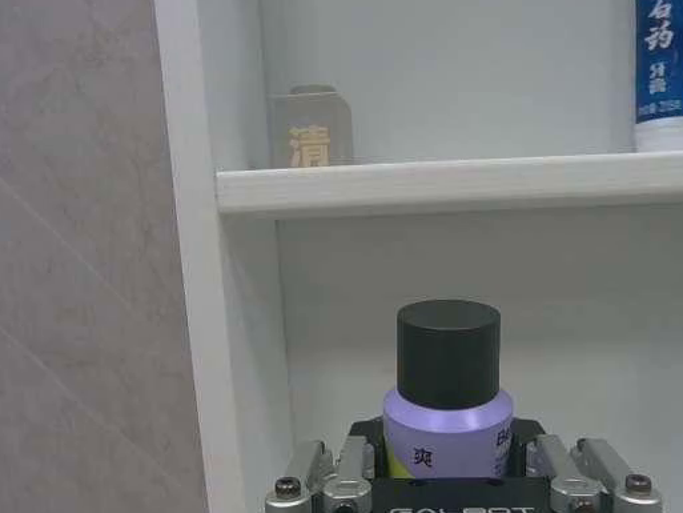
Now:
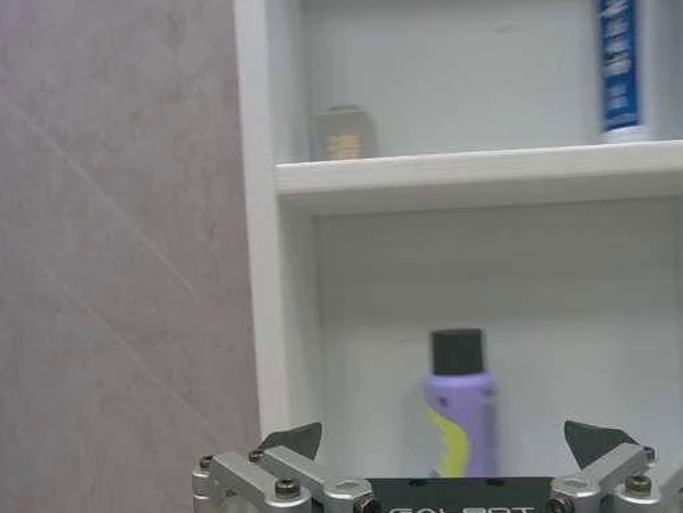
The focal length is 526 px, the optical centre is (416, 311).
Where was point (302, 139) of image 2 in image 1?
[257, 127]
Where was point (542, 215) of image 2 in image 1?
[555, 220]
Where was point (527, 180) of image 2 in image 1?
[548, 195]
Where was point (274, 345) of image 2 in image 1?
[220, 407]
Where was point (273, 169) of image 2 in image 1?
[211, 178]
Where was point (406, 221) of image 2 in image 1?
[389, 226]
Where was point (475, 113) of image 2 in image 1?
[476, 92]
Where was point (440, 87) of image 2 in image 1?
[431, 56]
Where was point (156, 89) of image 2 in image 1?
[67, 50]
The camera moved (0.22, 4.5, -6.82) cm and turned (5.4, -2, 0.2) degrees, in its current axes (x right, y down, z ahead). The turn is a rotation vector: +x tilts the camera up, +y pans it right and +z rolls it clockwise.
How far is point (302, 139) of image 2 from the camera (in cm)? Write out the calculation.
Same point in image 1: (257, 127)
Lens distortion: small
Without the rotation = (257, 127) rotated by (-5.4, 2, -0.2) degrees = (280, 183)
Disparity in y = 183 − 139 = 44 px
Pixels from centre = 183 − 311 = -128 px
Depth = (focal length × move down − pixels from centre × move ahead) ÷ disparity = (526 × 4.5 − (-128) × (-6.82)) ÷ 44 = (2367 − 872.96) ÷ 44 = 1494.04 ÷ 44 = 34.0 cm
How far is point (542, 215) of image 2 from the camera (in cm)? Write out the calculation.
Same point in image 1: (555, 220)
Lens distortion: small
Without the rotation = (555, 220) rotated by (-5.4, 2, -0.2) degrees = (573, 269)
Disparity in y = 269 − 215 = 54 px
Pixels from centre = 269 − 311 = -42 px
Depth = (focal length × move down − pixels from centre × move ahead) ÷ disparity = (526 × 4.5 − (-42) × (-6.82)) ÷ 54 = (2367 − 286.44) ÷ 54 = 2080.56 ÷ 54 = 38.5 cm
